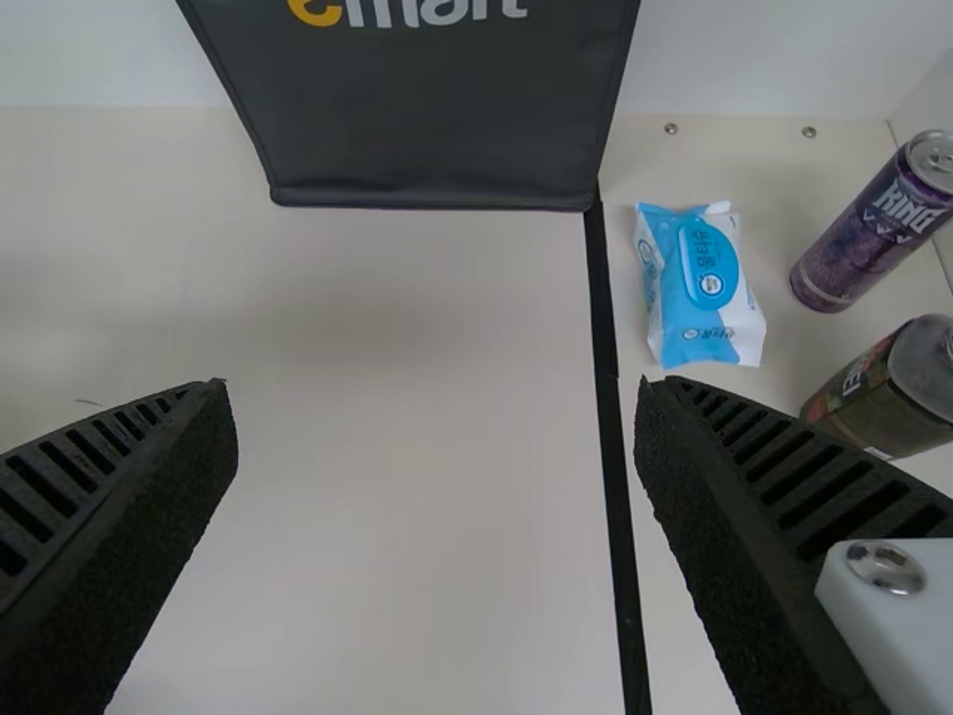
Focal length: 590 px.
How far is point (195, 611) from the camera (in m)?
0.397
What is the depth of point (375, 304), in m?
0.499
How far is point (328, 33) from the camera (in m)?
0.384
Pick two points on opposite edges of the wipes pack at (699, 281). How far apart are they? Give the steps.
True size ~ 12.9 cm
Endpoints: (690, 209), (710, 360)
Size in the image = sqrt((710 - 690)**2 + (360 - 209)**2) = 152 px
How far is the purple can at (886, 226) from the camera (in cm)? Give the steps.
True size ~ 5.3 cm
Endpoints: (856, 198), (913, 251)
Size in the image = sqrt((913 - 856)**2 + (251 - 198)**2) = 78 px
Depth = focal length * true size / size in the image = 590 * 5.3 / 78 = 40.1 cm
